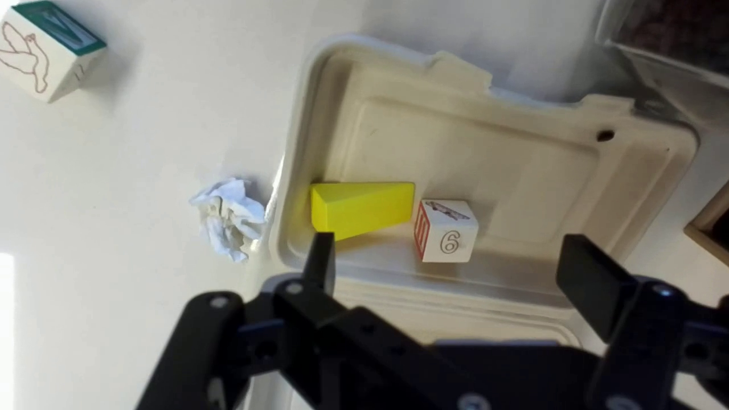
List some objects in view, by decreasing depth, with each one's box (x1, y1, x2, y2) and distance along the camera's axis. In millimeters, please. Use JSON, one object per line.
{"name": "white alphabet block", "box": [415, 199, 478, 263], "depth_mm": 247}
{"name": "yellow block", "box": [310, 183, 415, 240], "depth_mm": 245}
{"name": "crumpled white paper", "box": [190, 177, 265, 262], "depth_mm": 243}
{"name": "white alphabet block", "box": [0, 1, 106, 102], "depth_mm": 183}
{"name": "clear plastic container", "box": [596, 0, 729, 88], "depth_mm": 154}

